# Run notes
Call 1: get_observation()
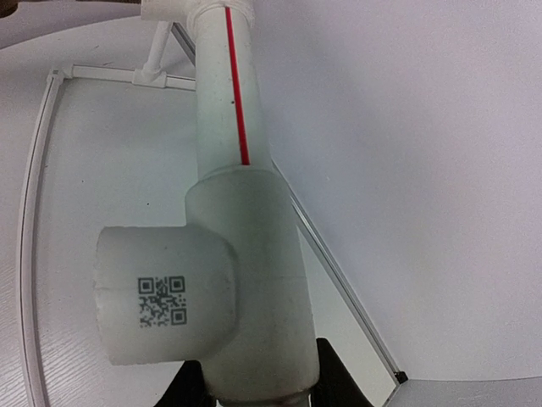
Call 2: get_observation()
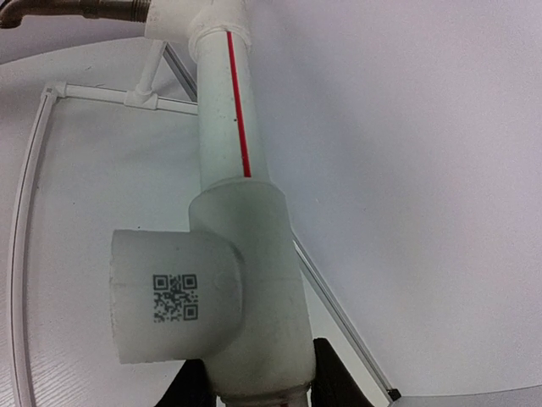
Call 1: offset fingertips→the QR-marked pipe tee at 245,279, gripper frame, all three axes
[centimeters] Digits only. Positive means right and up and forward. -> (-1, +4, -1)
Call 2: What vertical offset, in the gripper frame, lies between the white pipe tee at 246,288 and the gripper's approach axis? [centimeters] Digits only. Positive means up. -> +4
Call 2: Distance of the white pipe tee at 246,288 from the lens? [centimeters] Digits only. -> 7
